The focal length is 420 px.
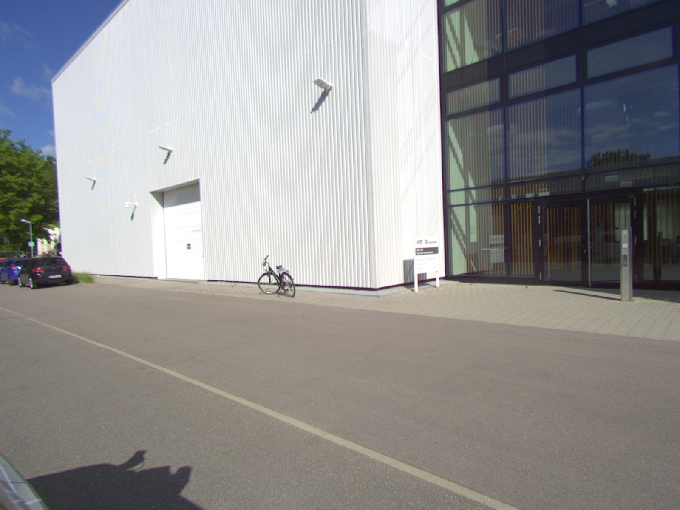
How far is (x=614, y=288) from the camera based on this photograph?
10857 millimetres

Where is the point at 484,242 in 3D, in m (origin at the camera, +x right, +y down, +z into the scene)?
(5.73, -0.49, 16.82)

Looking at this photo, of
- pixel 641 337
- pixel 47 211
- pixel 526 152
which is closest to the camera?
pixel 641 337

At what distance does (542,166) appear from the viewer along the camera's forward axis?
40.0 ft

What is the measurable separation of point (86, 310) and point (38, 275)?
10.5 m

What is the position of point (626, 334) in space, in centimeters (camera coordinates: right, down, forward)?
(404, 109, 602)

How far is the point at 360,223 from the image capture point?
39.5 feet

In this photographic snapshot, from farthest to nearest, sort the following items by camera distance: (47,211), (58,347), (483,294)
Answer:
(47,211) > (483,294) > (58,347)

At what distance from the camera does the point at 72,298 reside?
51.5ft

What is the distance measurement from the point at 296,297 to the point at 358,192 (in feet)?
11.1

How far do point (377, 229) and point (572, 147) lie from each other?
5888mm

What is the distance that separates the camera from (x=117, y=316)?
417 inches

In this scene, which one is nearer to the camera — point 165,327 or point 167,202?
point 165,327

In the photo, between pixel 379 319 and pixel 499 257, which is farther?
pixel 499 257

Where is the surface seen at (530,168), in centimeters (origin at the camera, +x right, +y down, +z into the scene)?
(557, -247, 1246)

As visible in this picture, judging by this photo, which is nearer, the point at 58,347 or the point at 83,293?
the point at 58,347

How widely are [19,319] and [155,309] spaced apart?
3543mm

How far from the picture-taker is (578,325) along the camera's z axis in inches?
267

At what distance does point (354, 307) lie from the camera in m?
9.70

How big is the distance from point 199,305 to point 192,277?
9.15 meters

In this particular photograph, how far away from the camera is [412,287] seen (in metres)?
12.8

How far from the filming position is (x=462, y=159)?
1561 centimetres

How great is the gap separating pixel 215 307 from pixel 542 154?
9988 millimetres
